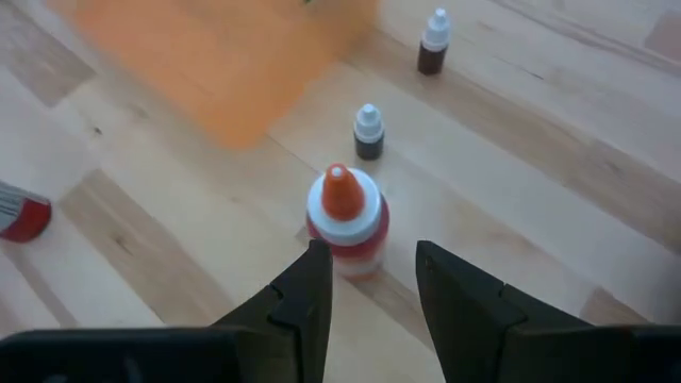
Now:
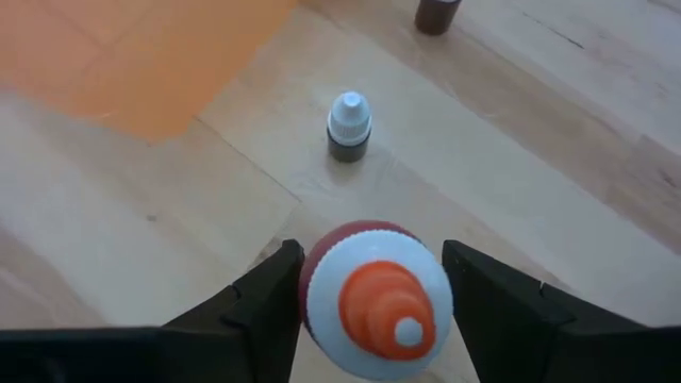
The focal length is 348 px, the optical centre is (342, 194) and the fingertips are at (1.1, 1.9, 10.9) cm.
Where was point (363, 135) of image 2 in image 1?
[378, 134]
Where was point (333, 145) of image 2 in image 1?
[359, 145]
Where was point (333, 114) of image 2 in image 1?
[357, 120]
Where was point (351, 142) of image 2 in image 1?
[371, 139]
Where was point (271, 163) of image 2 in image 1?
[316, 162]
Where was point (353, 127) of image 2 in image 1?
[371, 127]
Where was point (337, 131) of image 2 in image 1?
[360, 131]
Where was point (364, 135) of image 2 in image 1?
[379, 134]
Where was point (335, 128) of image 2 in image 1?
[359, 129]
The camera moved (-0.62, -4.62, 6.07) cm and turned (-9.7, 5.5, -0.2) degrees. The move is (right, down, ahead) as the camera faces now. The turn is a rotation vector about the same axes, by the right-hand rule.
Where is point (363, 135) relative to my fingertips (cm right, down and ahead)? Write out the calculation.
Same point in image 1: (378, 134)
Lens distortion: small
Without the rotation = (378, 134) rotated by (9.7, -5.5, 0.2) degrees = (346, 71)
Parallax in y = 71 - 135 = -64 px
Pixels from centre = 71 - 194 = -123 px
Depth = (focal length * move down - pixels from centre * move ahead) / parallax = (348 * (-4.62) - (-123) * 6.07) / (-64) = (-1607.76 - (-746.61)) / (-64) = -861.15 / (-64) = 13.5 cm
Right of the camera = (x - centre x) * depth / focal length = (363 - 342) * 13.5 / 348 = 0.8 cm
Down from the camera = (y - centre y) * depth / focal length = (135 - 194) * 13.5 / 348 = -2.3 cm
From the fingertips = (right, down, depth) - fingertips = (0.8, -2.3, 13.5) - (1.1, 1.9, 10.9) = (-0.3, -4.2, 2.6) cm
Would closing now pinch that exact spot? no
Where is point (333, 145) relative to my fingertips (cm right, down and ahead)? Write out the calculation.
Same point in image 1: (359, 145)
Lens distortion: small
Without the rotation = (359, 145) rotated by (9.7, -5.5, 0.2) degrees = (326, 83)
Parallax in y = 83 - 145 = -62 px
Pixels from centre = 83 - 194 = -111 px
Depth = (focal length * move down - pixels from centre * move ahead) / parallax = (348 * (-4.62) - (-111) * 6.07) / (-62) = (-1607.76 - (-673.77)) / (-62) = -933.99 / (-62) = 15.1 cm
Right of the camera = (x - centre x) * depth / focal length = (333 - 342) * 15.1 / 348 = -0.4 cm
Down from the camera = (y - centre y) * depth / focal length = (145 - 194) * 15.1 / 348 = -2.1 cm
From the fingertips = (right, down, depth) - fingertips = (-0.4, -2.1, 15.1) - (1.1, 1.9, 10.9) = (-1.5, -4.0, 4.2) cm
Would closing now pinch that exact spot? no
